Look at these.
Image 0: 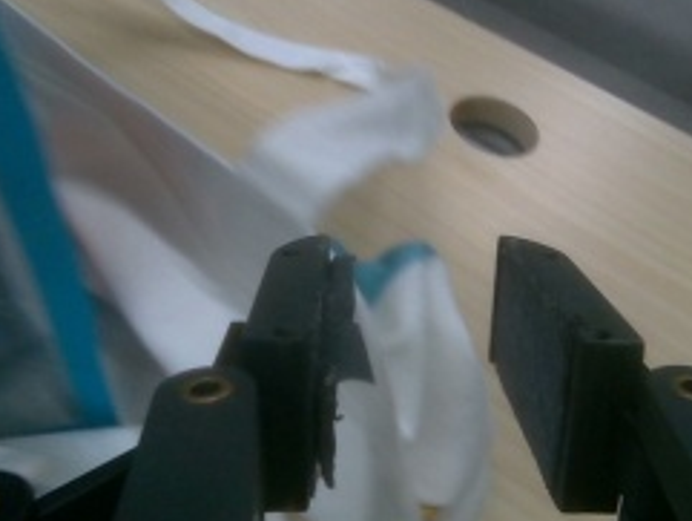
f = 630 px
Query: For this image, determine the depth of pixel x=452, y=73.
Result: About 37.8 cm
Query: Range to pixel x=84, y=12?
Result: About 35.2 cm
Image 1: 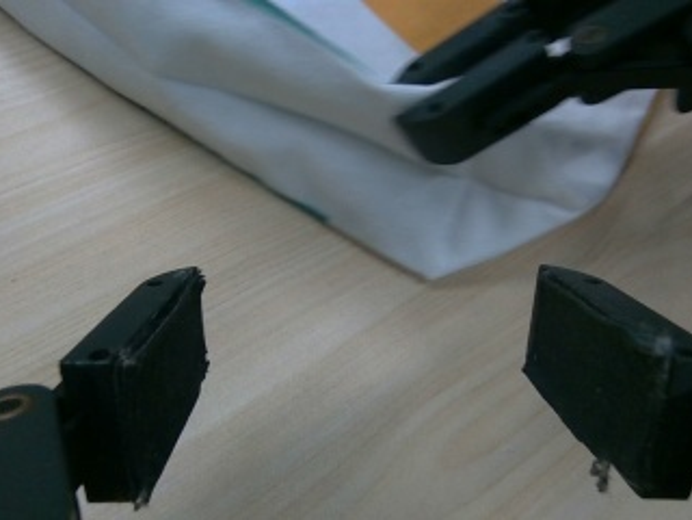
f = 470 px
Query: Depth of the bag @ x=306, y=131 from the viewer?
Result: About 18.4 cm
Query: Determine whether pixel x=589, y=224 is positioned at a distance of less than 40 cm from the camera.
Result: Yep
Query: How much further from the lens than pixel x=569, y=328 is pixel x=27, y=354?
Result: About 6.1 cm
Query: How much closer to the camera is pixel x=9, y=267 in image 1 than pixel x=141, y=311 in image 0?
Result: 5.9 cm
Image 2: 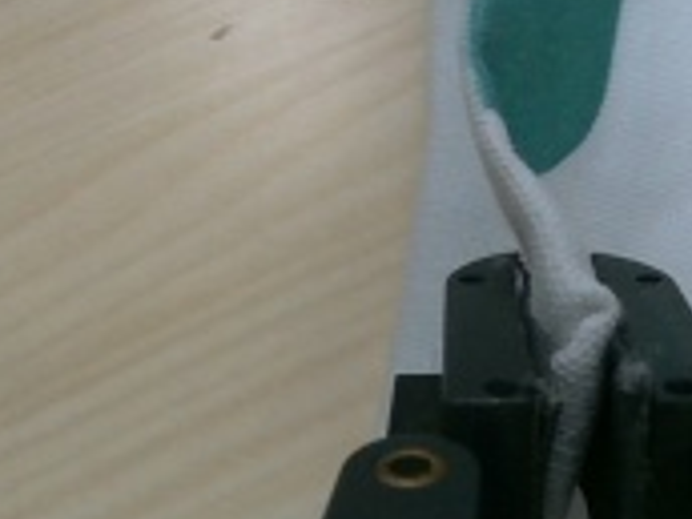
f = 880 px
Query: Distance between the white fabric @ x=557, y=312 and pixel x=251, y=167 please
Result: About 9.9 cm
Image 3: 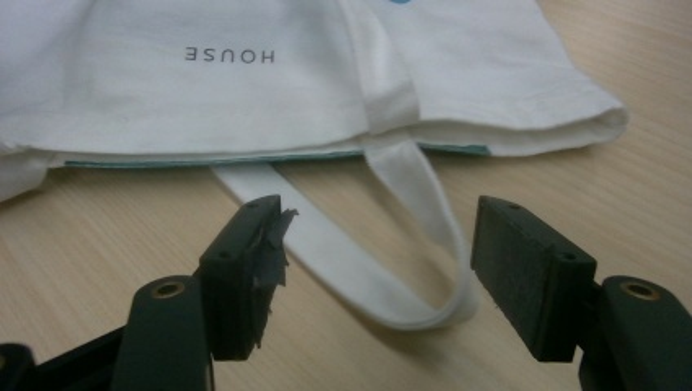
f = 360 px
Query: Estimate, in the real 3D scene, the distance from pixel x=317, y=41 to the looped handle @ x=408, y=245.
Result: About 14.2 cm
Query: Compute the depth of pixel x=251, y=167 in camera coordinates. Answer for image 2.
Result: About 18.5 cm
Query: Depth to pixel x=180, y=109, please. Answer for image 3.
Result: About 20.7 cm
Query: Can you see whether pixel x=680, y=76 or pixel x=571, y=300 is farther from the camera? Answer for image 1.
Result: Pixel x=680, y=76
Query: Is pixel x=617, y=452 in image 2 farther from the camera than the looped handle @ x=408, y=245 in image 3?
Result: Nope
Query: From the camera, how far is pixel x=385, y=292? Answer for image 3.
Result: About 15.8 cm
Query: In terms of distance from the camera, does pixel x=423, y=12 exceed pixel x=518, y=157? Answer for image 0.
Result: Yep
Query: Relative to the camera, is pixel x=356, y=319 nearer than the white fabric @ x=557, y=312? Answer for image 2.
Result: Nope
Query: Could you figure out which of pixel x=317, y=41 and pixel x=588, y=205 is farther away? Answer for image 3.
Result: Pixel x=317, y=41
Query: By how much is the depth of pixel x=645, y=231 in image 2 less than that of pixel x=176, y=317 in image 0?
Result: 6.6 cm
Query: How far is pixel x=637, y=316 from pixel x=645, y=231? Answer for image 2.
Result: About 7.1 cm
